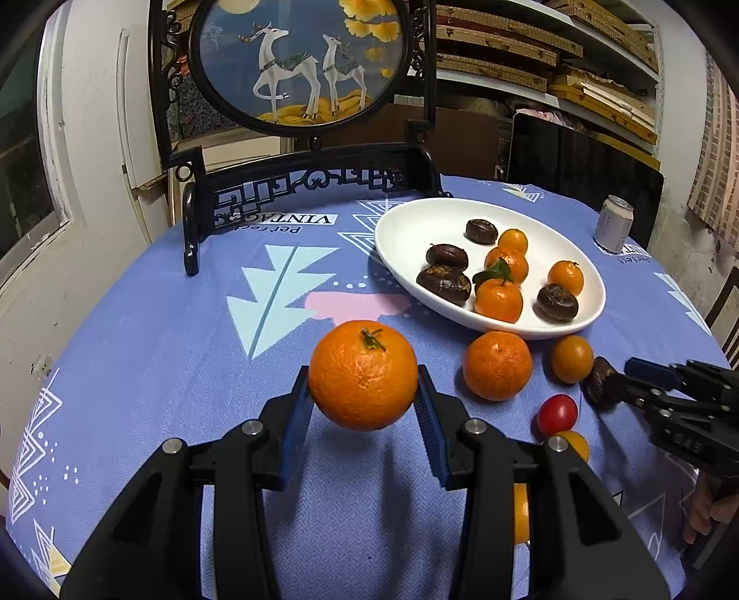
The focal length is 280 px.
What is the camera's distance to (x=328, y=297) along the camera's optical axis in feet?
0.829

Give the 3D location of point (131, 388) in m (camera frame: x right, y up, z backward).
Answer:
(-0.190, -0.071, -0.164)

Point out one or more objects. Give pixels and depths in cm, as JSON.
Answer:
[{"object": "black framed deer screen", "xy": [300, 60], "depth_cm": 25.6}, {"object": "large orange mandarin", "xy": [363, 374], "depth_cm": 9.5}, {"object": "dark fruit", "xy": [598, 381], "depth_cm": 15.5}]

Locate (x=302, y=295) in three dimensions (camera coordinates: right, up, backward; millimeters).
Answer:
(-58, 5, -253)

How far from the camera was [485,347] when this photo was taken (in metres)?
0.164

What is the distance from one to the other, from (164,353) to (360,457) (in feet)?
0.595

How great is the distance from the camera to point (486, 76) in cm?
78.5

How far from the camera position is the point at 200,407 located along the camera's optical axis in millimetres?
163

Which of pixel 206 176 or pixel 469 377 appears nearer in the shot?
pixel 469 377

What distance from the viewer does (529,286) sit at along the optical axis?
26.0 centimetres

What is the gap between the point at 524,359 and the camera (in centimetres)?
15.1

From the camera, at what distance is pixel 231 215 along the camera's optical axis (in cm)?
34.5

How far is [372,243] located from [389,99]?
0.224m

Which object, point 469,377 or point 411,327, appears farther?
point 411,327

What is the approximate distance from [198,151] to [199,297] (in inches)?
7.34

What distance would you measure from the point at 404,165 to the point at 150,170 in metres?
1.255

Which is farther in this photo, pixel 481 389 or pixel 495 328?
pixel 495 328

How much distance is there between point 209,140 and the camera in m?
0.968
